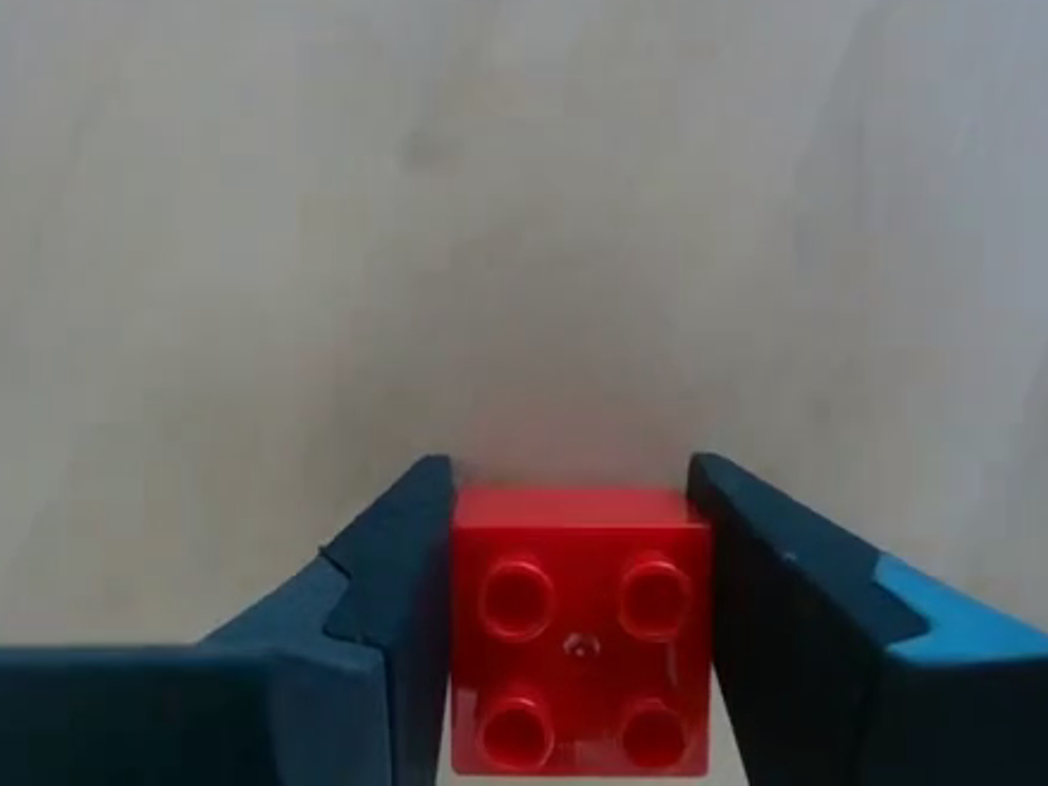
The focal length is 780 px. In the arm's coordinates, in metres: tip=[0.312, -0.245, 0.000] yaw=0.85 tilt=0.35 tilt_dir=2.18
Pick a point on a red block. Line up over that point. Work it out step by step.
Red block: at (578, 562)
Spot straight below the gripper: (565, 498)
Error right in the image ≈ -0.002 m
Error up in the image ≈ -0.003 m
Image right, in the arm's axes = (cos(yaw), sin(yaw)) = (cos(0.85), sin(0.85)) = (0.660, 0.751)
Image up, in the arm's axes = (-sin(yaw), cos(yaw)) = (-0.751, 0.660)
Move = error right · image right + error up · image up = -0.002 · (0.660, 0.751) + (-0.003) · (-0.751, 0.660) = (0.001, -0.003) m
New position = tip + move = (0.312, -0.245) + (0.001, -0.003) = (0.313, -0.248) m
Distance to move = √(0.001² + (-0.003)²) = 0.003 m
Lined up before moving (within 0.02 m)? 0.003 < 0.02, so yes
